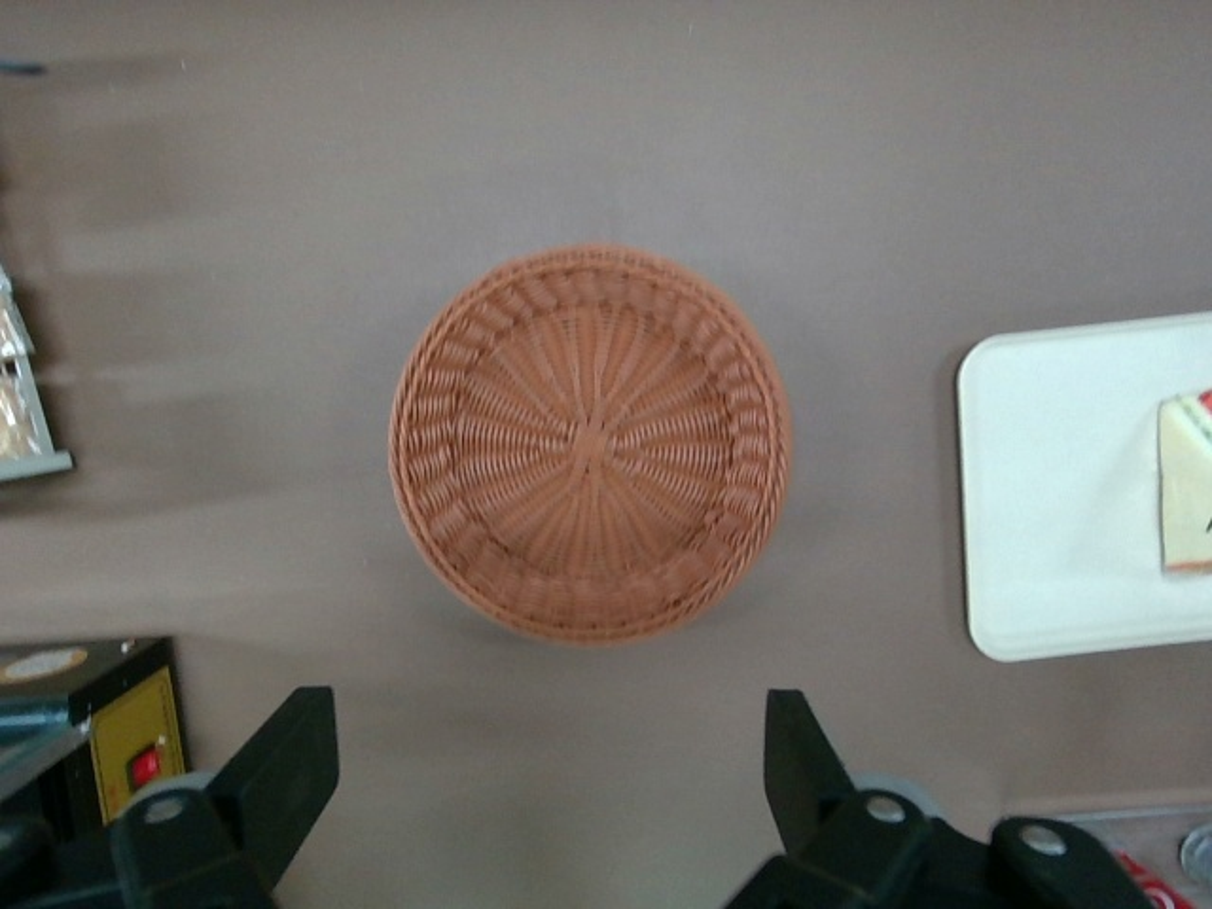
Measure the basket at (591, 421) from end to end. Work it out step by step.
Actual span ~ 28.9 cm
Edges: (391, 444), (788, 444)
Apparent span = 788 - 391 = 397 px
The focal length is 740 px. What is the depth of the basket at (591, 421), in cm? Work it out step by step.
Distance from the camera = focal length * actual span / apparent span = 740 * 28.9 / 397 = 53.9 cm
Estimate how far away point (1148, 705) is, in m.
0.618
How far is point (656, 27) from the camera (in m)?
0.549
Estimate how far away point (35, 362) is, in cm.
58.2
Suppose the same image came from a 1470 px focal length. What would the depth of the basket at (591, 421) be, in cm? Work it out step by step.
Distance from the camera = focal length * actual span / apparent span = 1470 * 28.9 / 397 = 107.0 cm
